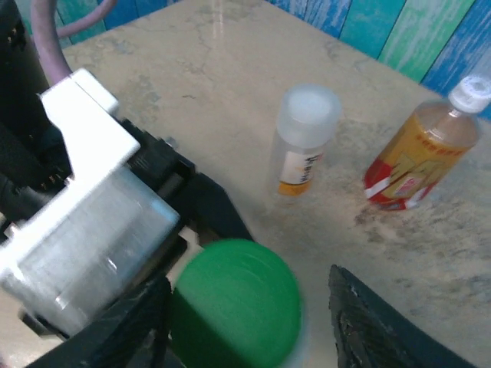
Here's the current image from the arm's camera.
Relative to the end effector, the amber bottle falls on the right.
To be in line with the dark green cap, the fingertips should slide 0.3 cm to the left.
